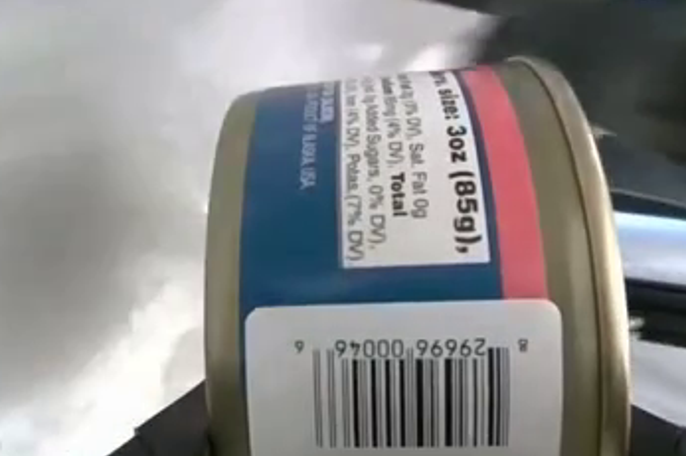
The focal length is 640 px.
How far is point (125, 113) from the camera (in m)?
0.124
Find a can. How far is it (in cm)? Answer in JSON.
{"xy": [418, 334], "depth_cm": 6.4}
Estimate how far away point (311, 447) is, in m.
0.066
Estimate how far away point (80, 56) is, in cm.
11.2
